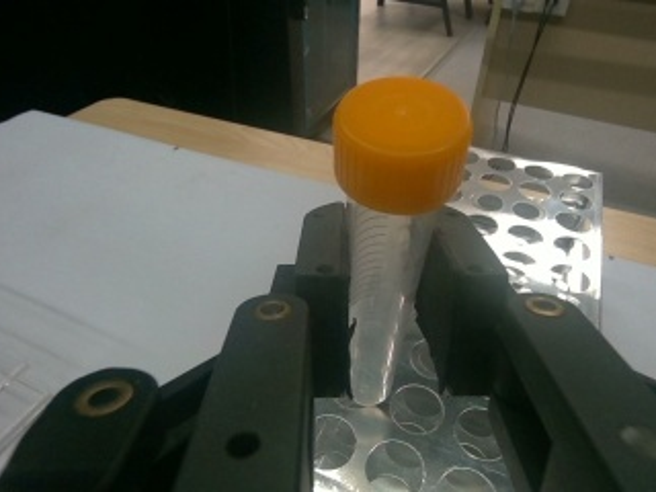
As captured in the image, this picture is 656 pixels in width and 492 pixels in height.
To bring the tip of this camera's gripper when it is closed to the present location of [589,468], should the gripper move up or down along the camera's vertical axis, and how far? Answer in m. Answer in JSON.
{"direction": "down", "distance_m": 0.017}

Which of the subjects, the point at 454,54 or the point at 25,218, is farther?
the point at 454,54

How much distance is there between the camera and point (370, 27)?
128.37 inches

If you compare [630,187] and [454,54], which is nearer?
[630,187]

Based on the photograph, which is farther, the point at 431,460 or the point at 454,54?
the point at 454,54

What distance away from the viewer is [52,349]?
10.59 inches

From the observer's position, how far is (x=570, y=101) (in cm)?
129.0

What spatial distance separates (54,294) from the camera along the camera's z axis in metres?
0.30

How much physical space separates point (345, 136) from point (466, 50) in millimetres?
3263

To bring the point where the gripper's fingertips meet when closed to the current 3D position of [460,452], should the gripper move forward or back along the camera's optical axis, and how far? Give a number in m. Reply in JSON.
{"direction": "forward", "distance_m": 0.033}

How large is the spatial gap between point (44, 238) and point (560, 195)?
0.36 meters

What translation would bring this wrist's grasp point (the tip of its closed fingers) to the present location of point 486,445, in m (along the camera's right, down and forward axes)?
(0.038, 0.060, 0.034)

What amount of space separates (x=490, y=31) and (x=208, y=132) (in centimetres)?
115.4

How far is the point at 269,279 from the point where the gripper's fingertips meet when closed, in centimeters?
20.7

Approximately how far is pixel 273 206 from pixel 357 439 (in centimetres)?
25.4

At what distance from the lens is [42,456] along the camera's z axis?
0.05 meters

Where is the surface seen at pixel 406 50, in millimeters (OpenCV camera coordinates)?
(519, -1279, 2881)

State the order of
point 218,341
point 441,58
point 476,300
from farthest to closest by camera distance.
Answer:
point 441,58
point 218,341
point 476,300

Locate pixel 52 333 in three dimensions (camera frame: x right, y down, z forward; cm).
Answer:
(-16.7, 5.3, 27.8)

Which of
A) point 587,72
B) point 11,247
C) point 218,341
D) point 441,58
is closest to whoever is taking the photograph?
point 218,341

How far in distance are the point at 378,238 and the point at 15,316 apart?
30.2cm

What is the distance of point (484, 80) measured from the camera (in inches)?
55.28

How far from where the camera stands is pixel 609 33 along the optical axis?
1.16 m

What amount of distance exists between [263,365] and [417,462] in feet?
0.35

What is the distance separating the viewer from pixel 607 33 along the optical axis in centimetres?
115.7

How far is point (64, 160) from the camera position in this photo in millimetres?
432

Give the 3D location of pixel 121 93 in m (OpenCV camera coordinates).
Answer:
(-0.506, -0.377, 1.121)
